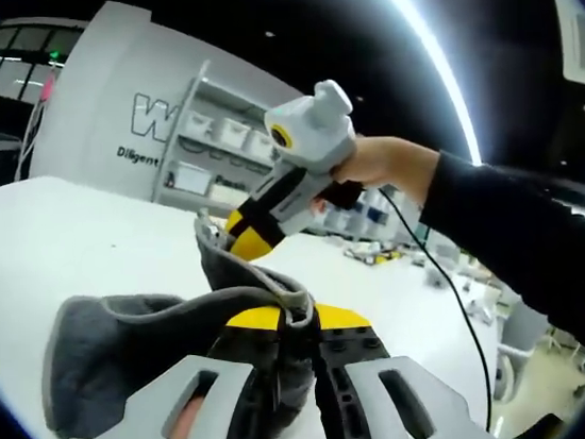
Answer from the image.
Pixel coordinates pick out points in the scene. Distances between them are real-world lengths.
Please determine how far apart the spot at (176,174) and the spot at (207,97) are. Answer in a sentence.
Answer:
It comes to 1.0 m.
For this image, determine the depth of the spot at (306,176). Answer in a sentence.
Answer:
The depth is 0.2 m.
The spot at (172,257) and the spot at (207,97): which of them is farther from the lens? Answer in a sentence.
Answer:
The spot at (207,97) is further away.
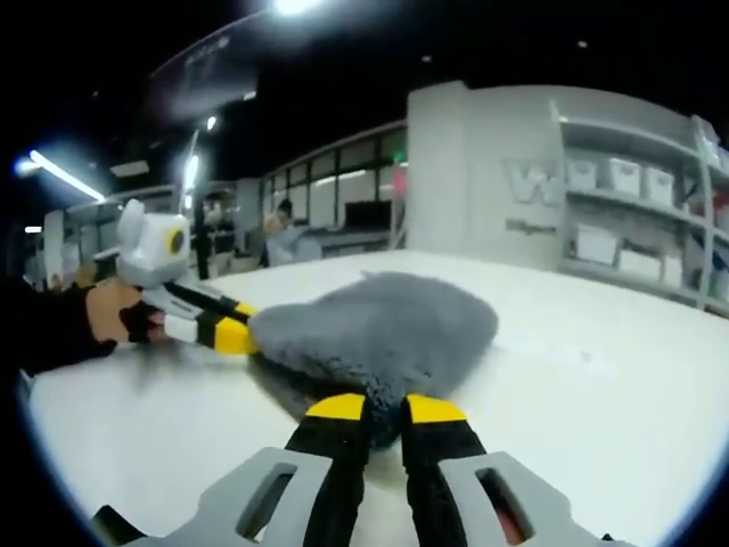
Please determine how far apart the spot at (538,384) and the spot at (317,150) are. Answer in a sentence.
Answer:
It comes to 5.4 m.
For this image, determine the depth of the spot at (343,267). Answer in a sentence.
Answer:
The depth is 0.7 m.
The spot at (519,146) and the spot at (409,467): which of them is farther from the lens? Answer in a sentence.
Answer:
The spot at (519,146) is further away.
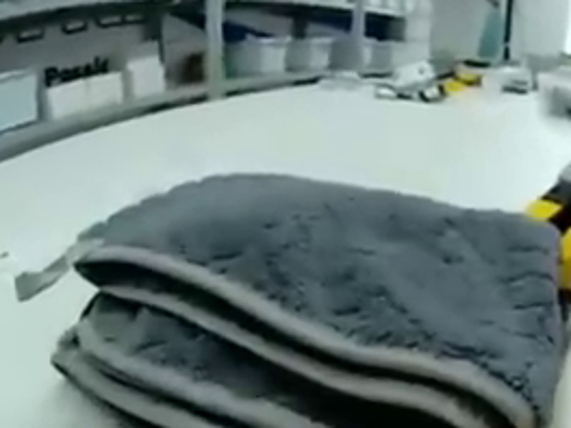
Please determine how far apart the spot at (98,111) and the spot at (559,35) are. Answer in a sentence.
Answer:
It comes to 5.5 m.
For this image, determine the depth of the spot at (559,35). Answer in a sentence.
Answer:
The depth is 5.0 m.
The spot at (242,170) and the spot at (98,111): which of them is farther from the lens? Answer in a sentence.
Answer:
The spot at (98,111) is further away.
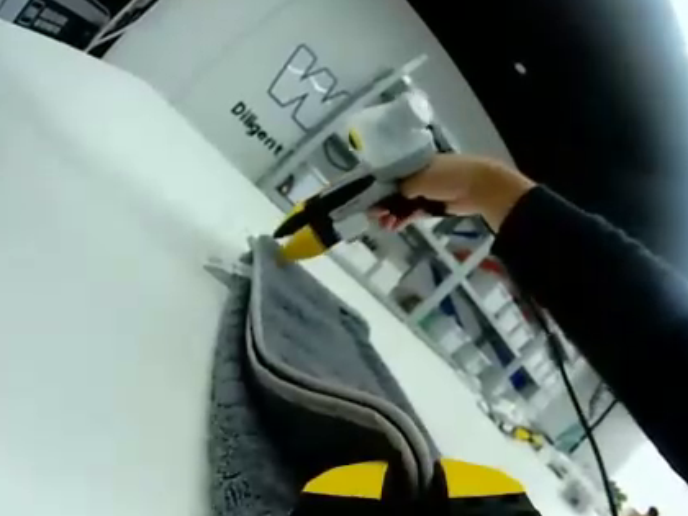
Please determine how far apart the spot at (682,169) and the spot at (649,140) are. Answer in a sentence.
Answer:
It comes to 0.3 m.
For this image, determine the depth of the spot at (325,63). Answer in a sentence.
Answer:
The depth is 2.3 m.
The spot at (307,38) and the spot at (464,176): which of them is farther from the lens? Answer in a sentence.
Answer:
The spot at (307,38) is further away.
